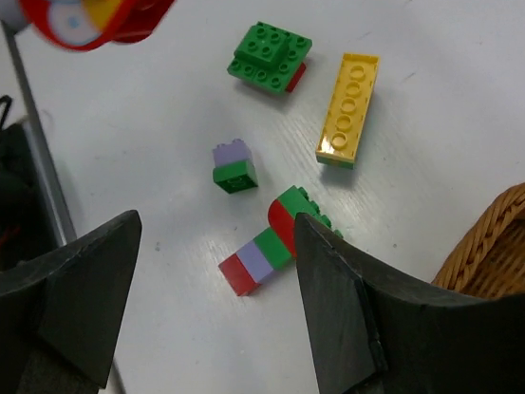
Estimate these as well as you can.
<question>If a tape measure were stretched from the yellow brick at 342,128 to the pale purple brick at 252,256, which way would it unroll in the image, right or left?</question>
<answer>Left</answer>
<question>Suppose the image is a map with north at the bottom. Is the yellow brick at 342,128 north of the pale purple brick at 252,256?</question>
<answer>No</answer>
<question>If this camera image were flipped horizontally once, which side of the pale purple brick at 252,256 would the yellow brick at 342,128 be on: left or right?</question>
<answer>Left</answer>
